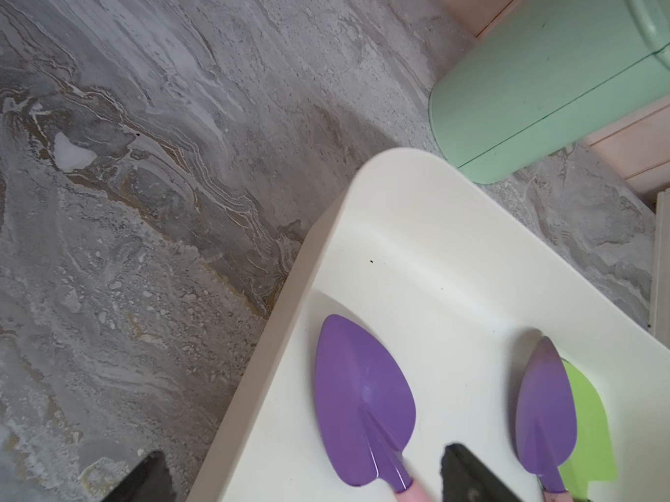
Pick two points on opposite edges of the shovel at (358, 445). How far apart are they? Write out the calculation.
Real span ≈ 5.8 cm
Edge pixels: (326, 454), (412, 432)
Apparent span = √((412 - 326)² + (454 - 432)²) = 89 px
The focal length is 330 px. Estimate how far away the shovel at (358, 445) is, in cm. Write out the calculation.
Depth = focal length · real span / apparent span = 330 · 5.8 / 89 = 21.5 cm
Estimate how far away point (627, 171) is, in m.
0.414
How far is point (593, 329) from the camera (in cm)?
23.5
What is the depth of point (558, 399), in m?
0.251
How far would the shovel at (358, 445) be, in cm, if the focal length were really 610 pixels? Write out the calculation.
Depth = focal length · real span / apparent span = 610 · 5.8 / 89 = 39.8 cm
